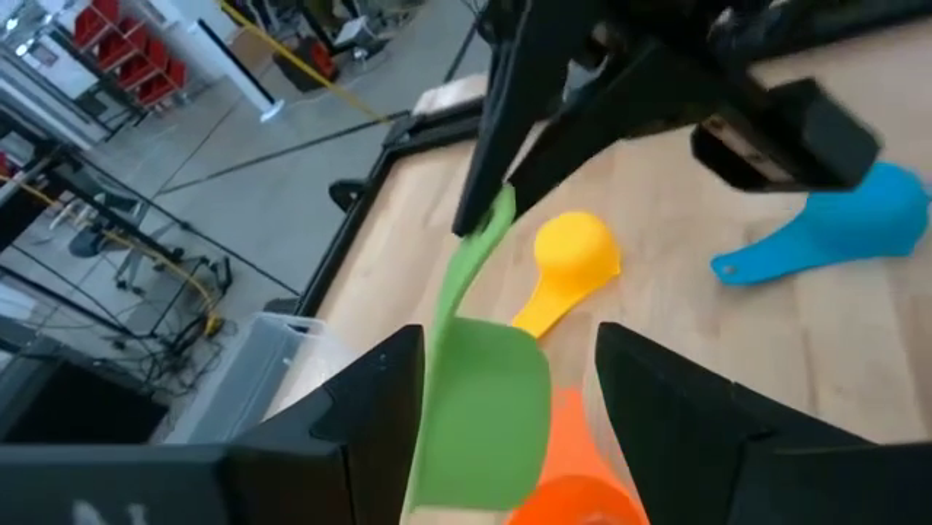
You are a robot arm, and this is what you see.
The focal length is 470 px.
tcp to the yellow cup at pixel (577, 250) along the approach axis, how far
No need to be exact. 11 in.
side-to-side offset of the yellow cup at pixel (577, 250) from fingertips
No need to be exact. 3 in right.
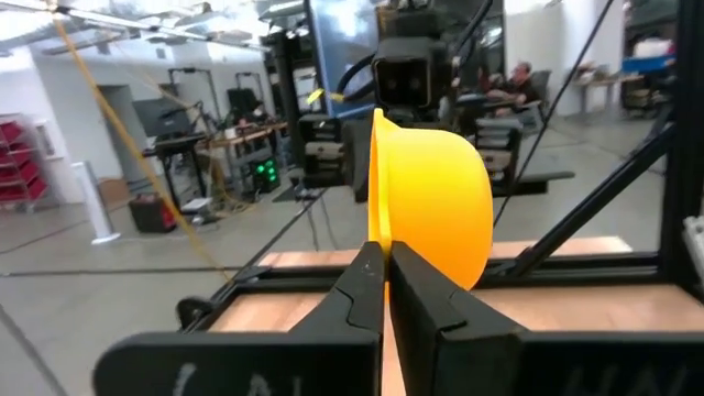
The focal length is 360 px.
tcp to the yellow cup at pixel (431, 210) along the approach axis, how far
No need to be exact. 1 in.
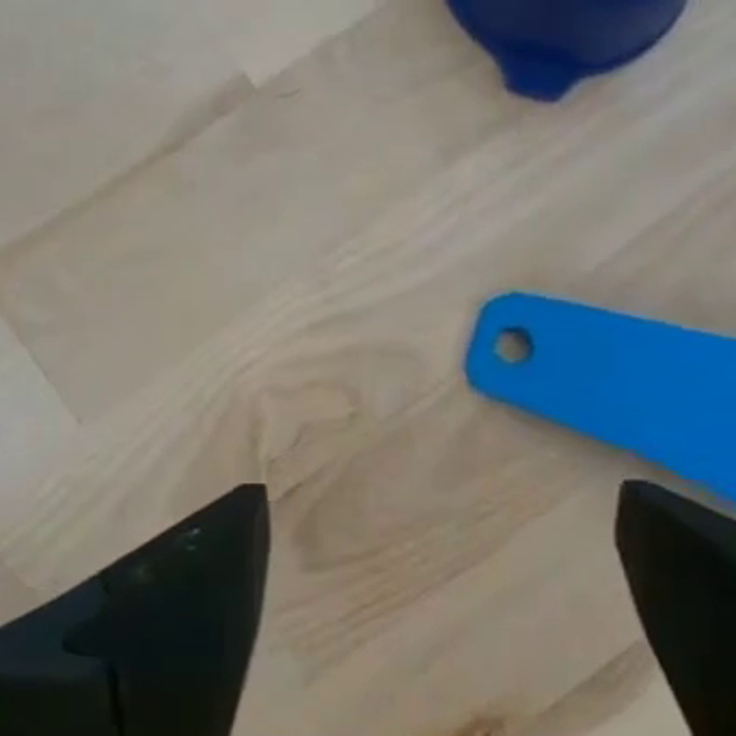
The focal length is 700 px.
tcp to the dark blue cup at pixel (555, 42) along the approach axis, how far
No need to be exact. 5 in.
